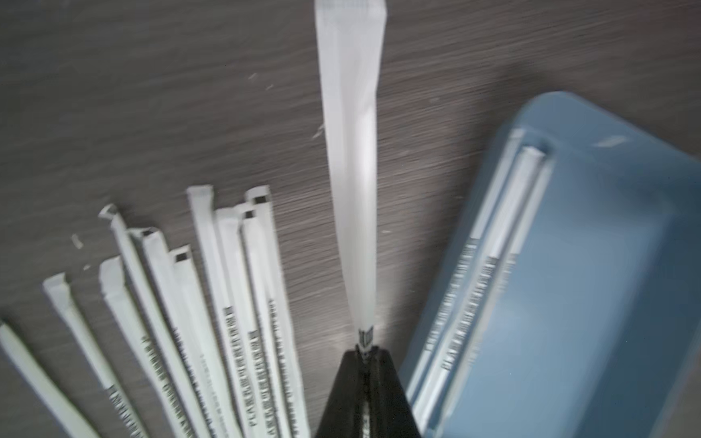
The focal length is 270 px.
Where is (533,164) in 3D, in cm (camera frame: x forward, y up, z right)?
(19.4, 3.8, 13.5)

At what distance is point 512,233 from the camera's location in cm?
19.7

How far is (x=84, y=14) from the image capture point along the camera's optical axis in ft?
0.583

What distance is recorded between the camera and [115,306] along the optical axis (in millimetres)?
194

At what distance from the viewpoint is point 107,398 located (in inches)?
7.92

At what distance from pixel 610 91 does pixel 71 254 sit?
41.1 cm

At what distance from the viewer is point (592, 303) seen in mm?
214

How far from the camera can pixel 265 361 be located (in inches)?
8.07

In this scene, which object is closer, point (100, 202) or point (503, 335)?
point (100, 202)

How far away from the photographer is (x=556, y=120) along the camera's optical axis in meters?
0.178

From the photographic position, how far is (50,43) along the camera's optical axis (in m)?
0.178

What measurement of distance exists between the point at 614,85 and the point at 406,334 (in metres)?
0.244

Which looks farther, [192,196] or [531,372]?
[531,372]

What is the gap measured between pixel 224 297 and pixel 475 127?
219mm

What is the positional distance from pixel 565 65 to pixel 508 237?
13.1cm

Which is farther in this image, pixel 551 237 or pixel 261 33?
pixel 551 237

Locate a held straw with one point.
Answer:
(350,149)

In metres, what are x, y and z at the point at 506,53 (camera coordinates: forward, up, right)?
(0.196, 0.115, 0.116)
